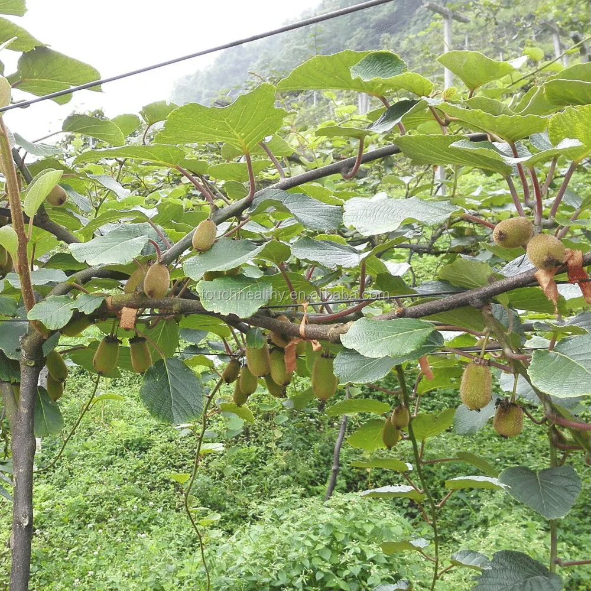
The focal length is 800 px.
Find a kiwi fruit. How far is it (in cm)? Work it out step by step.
Pixel: (476, 385)
Opposite edges: (474, 409), (478, 358)
Apparent size = sqrt((478 - 474)^2 + (409 - 358)^2) = 51 px
Actual size: about 6.5 cm
Depth = focal length * actual size / apparent size = 800 * 6.5 / 51 = 102.0 cm
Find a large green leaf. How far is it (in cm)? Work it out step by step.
Pixel: (226, 122)
Opposite edges: (158, 133), (285, 111)
Apparent size = sqrt((285 - 158)^2 + (133 - 111)^2) = 129 px
Actual size: about 16.1 cm
Depth = focal length * actual size / apparent size = 800 * 16.1 / 129 = 99.8 cm
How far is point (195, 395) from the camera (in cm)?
120.3
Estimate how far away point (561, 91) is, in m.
0.923
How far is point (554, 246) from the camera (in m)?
0.888
